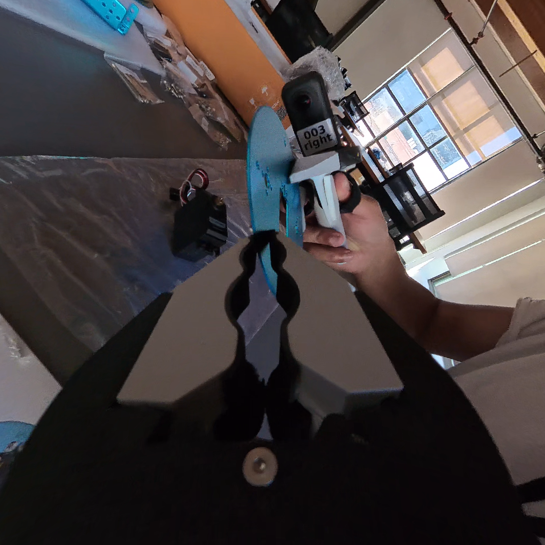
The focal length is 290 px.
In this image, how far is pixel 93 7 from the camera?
0.277m

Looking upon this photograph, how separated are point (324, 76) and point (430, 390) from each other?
0.756 meters

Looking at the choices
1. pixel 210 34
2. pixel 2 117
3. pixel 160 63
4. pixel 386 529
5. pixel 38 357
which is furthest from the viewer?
pixel 210 34

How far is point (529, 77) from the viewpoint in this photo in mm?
4566

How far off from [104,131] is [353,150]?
0.675 ft

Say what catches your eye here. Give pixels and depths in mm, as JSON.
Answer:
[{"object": "orange box", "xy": [220, 28], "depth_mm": 420}, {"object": "dark table", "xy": [13, 85], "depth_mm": 178}, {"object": "round blue metal disc", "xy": [264, 179], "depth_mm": 156}, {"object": "black servo", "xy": [199, 224], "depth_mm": 205}]

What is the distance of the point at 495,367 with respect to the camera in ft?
1.008

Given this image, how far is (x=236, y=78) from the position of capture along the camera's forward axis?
44.8 centimetres

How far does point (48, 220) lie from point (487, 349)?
0.468 m

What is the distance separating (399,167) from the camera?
16.368 ft

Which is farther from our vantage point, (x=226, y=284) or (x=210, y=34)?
(x=210, y=34)

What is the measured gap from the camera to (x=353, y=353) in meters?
0.076

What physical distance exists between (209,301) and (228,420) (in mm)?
124

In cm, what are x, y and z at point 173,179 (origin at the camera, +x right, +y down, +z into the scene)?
(-9.0, -8.5, 26.0)

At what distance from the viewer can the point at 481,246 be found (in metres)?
4.692

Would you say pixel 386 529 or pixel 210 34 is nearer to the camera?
pixel 386 529

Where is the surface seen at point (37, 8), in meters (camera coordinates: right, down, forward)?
(-0.188, -0.211, 0.222)

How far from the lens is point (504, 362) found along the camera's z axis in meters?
0.310
